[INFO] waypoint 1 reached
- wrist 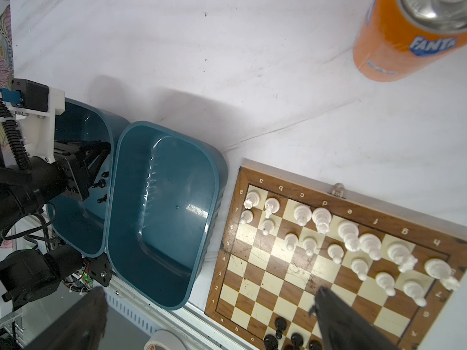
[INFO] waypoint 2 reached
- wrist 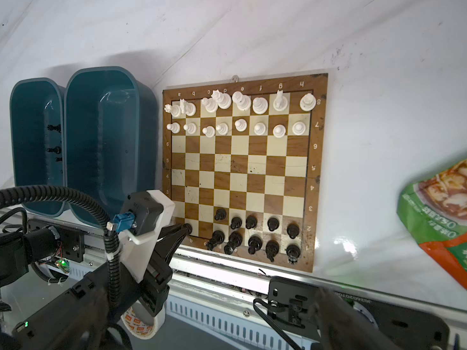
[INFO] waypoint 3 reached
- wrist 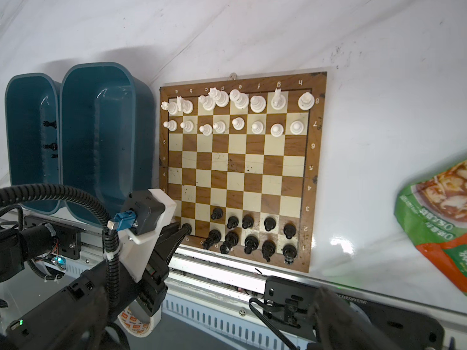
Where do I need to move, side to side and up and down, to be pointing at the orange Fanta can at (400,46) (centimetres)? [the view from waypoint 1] 12.4 cm to the right / 9.6 cm up
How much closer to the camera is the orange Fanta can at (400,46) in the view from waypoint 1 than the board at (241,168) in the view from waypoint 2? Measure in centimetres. 17.3 cm
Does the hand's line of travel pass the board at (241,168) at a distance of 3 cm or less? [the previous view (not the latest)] no
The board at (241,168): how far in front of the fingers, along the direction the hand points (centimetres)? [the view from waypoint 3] 21.5 cm
